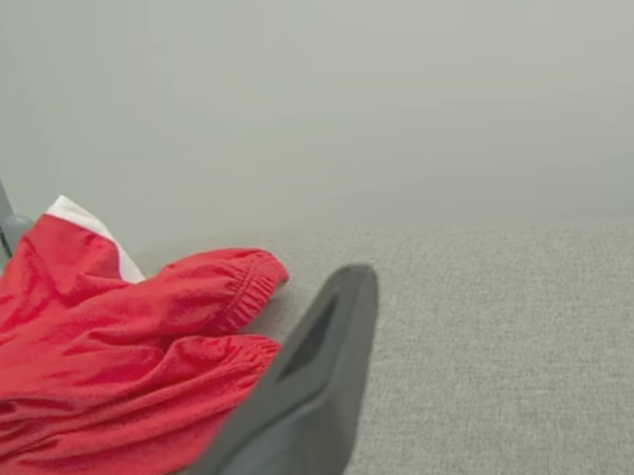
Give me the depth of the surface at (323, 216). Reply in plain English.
The depth of the surface at (323, 216) is 32.7 in.
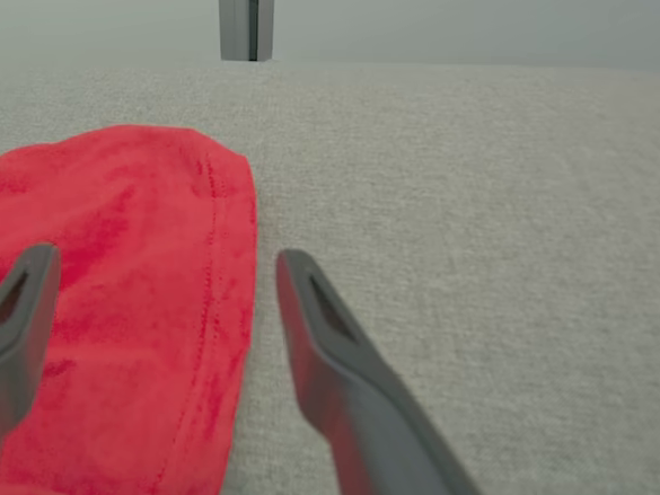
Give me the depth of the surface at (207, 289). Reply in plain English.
The depth of the surface at (207, 289) is 7.2 in.
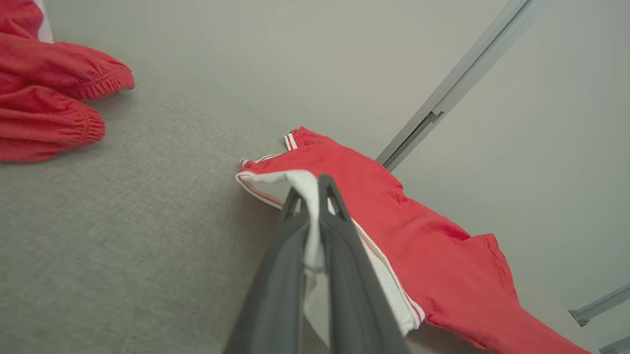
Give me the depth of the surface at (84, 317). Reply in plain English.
The depth of the surface at (84, 317) is 4.8 in.
